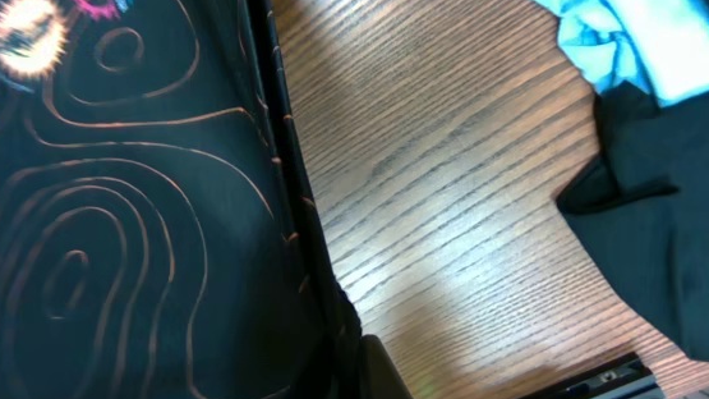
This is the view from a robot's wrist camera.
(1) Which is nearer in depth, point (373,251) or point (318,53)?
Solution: Should be point (318,53).
